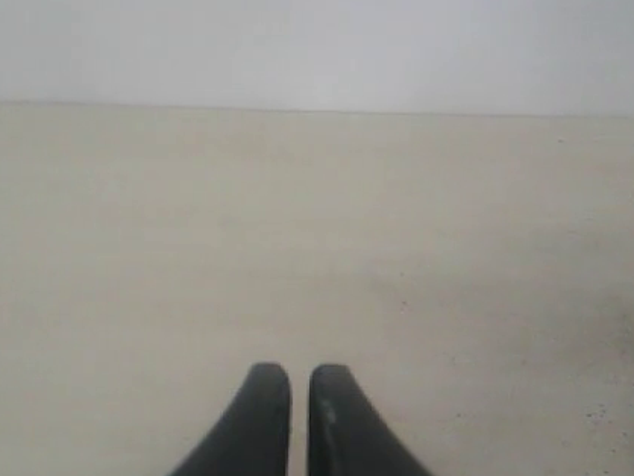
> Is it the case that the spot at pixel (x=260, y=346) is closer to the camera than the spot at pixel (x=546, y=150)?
yes
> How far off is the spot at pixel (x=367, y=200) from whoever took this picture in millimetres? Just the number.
540
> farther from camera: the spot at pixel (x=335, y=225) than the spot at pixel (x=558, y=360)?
yes
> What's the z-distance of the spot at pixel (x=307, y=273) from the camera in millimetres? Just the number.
464
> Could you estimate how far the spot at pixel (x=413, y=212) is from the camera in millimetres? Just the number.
525
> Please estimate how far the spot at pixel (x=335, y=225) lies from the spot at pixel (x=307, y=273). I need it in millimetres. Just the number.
60
